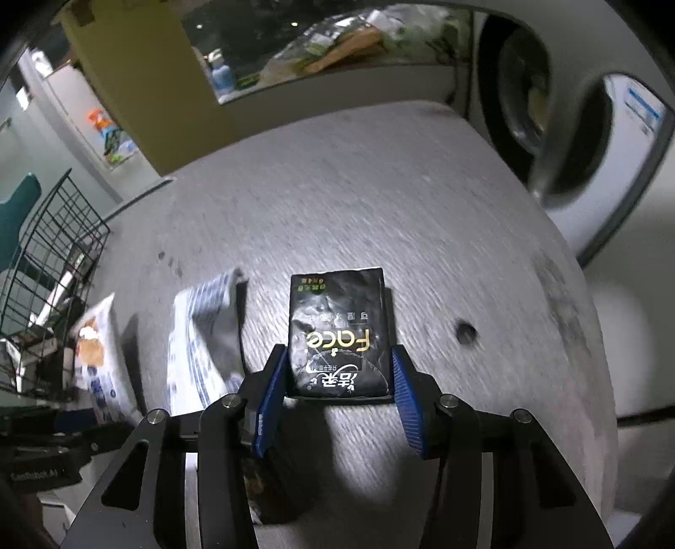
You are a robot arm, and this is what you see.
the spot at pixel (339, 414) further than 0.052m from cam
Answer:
yes
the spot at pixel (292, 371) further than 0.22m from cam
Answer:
no
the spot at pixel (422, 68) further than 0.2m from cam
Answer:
yes
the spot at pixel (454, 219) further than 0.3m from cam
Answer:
no
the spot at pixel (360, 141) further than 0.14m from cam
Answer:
yes
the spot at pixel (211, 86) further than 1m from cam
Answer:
no
